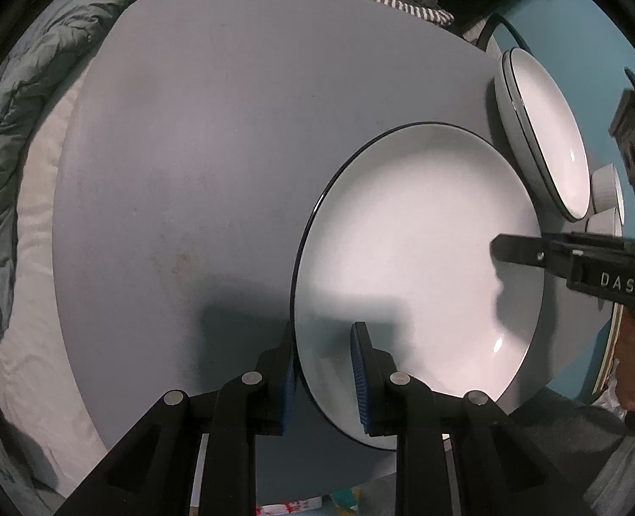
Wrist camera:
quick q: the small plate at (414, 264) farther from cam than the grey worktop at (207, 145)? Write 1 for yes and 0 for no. 1
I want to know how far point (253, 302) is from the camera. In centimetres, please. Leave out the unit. 11.3
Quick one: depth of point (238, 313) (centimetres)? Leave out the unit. 11.1
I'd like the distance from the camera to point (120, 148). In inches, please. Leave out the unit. 3.5
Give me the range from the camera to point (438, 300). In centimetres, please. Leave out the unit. 13.5
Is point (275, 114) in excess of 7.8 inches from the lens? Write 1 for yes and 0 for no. 0
